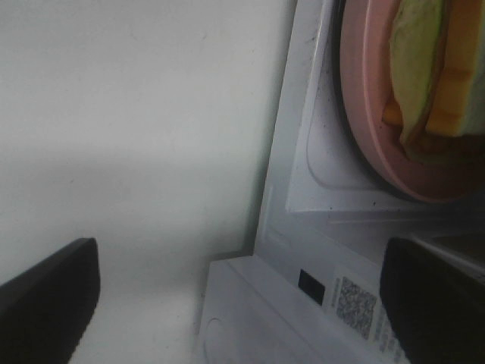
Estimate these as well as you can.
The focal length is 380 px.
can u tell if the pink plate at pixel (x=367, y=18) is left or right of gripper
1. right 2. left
1.
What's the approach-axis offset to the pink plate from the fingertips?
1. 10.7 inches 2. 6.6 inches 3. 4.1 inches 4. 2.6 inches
3.
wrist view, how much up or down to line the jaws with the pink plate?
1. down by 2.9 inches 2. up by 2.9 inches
2.
